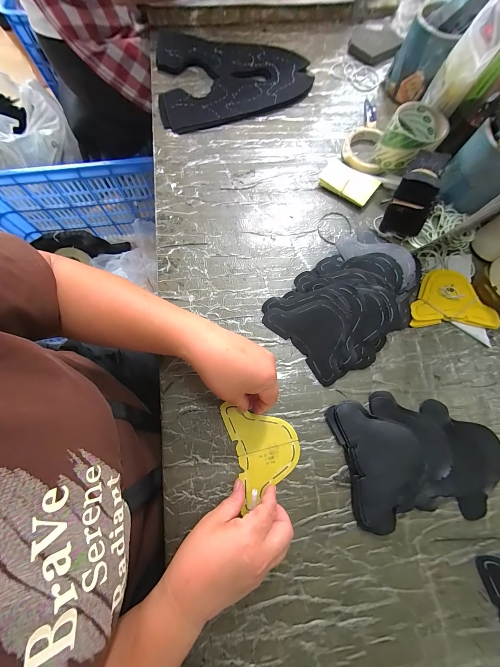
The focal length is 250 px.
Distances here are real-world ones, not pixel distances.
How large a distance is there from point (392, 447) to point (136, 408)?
0.34m

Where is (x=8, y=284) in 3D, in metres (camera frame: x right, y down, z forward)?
(-0.210, -0.043, 0.217)

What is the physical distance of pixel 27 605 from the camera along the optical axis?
0.493 feet

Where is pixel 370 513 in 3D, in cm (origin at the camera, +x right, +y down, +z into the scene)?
(14.3, 21.4, 29.9)

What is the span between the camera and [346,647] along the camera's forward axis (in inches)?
10.78

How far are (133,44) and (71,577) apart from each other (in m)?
0.91

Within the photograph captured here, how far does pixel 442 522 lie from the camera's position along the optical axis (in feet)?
1.02

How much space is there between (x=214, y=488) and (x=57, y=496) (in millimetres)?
174

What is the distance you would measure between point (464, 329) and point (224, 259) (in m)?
0.38

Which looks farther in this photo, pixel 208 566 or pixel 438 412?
pixel 438 412

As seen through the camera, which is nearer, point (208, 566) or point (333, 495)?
point (208, 566)

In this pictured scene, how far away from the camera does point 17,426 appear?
0.17 metres

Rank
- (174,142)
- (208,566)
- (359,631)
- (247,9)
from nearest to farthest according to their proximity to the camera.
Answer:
(208,566) < (359,631) < (174,142) < (247,9)

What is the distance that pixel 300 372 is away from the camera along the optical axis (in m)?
0.36

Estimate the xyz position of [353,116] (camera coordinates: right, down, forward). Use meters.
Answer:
(0.201, -0.421, 0.486)

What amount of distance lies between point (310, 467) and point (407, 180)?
0.42 metres

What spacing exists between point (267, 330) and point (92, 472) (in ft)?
0.84

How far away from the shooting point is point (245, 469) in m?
0.32

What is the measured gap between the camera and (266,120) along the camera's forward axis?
47.6 cm

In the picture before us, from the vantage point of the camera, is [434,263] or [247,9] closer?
[434,263]

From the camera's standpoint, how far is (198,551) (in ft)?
0.77

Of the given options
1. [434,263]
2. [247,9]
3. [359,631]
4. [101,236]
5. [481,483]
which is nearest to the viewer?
[359,631]

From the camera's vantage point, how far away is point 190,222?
409mm
